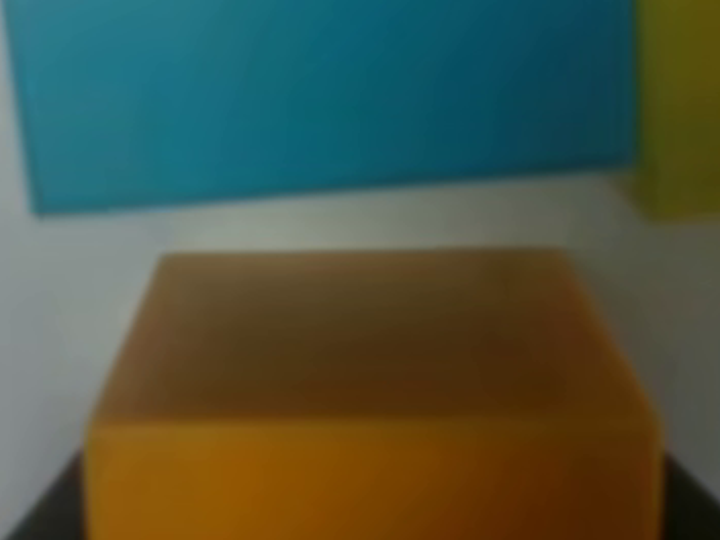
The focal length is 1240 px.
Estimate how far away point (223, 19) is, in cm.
8.6
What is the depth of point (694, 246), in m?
0.126
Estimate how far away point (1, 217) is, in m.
0.123
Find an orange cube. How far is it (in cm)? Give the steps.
Position in the image: (371, 461)
Opposite edges: (86, 461), (661, 461)
Apparent span = 661 - 86 = 575 px
Physical span: about 4.5 cm
Distance = focal length * physical span / apparent span = 1240 * 4.5 / 575 = 9.7 cm
